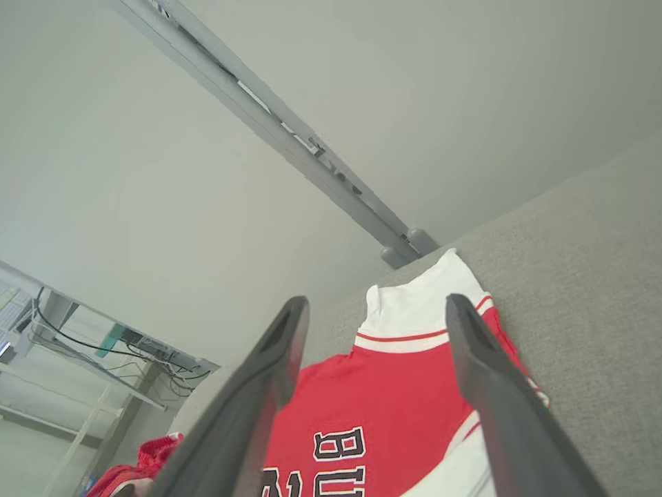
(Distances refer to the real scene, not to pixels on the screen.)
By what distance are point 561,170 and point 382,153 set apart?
0.293 m

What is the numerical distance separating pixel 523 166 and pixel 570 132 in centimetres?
8.1

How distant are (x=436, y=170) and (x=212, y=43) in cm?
38.8

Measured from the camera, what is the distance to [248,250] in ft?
2.635

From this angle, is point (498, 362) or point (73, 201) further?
point (73, 201)

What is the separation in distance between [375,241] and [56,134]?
62.6 centimetres

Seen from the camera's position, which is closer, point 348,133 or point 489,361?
point 489,361

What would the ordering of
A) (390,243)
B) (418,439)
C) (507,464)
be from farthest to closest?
1. (390,243)
2. (418,439)
3. (507,464)

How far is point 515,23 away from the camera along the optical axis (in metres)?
0.391

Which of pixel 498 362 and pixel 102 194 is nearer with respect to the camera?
pixel 498 362

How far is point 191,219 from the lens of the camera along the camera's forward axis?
0.764 m

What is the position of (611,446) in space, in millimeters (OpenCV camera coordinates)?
(144, 103, 156)

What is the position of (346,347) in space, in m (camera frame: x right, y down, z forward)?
(0.018, 0.115, 0.395)

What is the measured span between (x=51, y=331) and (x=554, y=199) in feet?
5.243

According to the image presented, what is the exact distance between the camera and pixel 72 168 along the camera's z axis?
2.351 ft

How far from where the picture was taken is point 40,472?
173.1 cm

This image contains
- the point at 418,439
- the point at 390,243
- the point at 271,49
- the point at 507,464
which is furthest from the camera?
the point at 390,243

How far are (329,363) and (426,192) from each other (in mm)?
366

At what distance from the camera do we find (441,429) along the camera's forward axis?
22.8 cm

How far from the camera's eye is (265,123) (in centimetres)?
57.3

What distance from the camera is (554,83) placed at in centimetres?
42.4

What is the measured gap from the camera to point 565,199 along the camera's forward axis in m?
0.292

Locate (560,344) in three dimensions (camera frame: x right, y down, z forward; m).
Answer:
(0.152, 0.064, 0.209)
